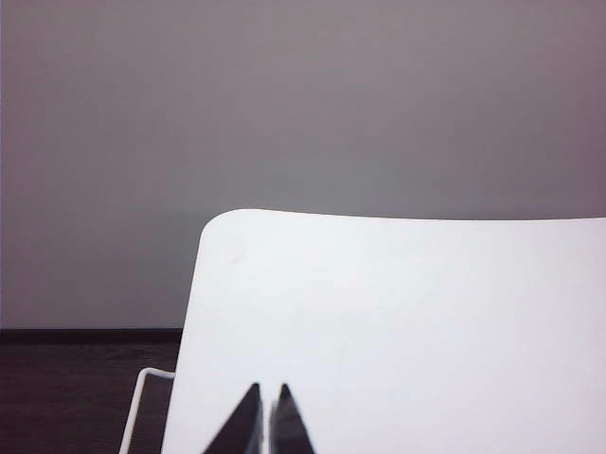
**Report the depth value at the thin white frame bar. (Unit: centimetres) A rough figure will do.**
33 cm.

